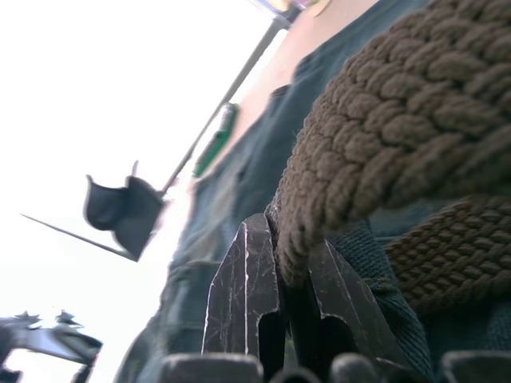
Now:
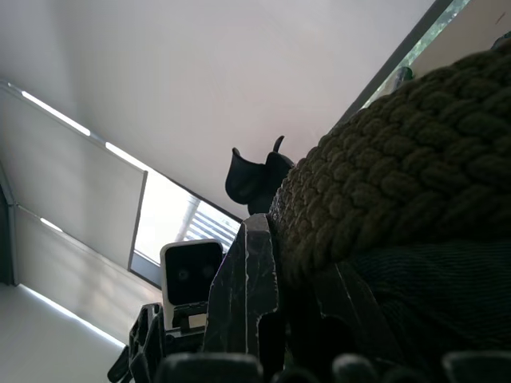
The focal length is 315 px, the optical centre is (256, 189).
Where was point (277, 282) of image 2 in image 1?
on the gripper
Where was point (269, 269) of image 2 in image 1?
on the gripper
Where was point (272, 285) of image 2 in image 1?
on the gripper
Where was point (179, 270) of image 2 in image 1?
out of view
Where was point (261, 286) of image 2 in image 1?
on the gripper
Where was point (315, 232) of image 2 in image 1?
on the gripper
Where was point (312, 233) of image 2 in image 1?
on the gripper
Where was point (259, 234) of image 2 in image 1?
on the gripper
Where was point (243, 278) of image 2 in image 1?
on the gripper
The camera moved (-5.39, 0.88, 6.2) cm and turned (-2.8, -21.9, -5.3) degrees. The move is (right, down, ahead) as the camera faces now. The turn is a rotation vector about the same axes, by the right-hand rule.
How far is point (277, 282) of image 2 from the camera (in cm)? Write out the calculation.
Same point in image 1: it moves with the camera, so can't triangulate
Estimated depth ≈ 6.1 cm
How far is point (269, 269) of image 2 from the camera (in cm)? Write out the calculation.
Same point in image 1: it moves with the camera, so can't triangulate
Estimated depth ≈ 6.4 cm
